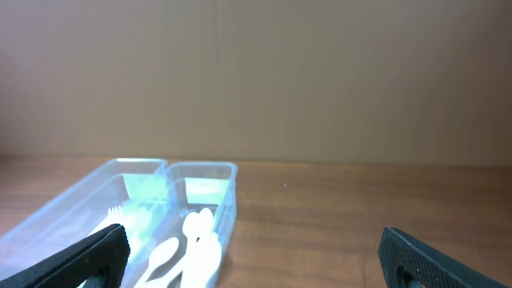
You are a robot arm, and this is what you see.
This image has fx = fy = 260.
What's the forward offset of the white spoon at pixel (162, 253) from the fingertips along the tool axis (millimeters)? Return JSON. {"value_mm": 224}
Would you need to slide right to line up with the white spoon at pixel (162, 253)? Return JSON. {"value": false}
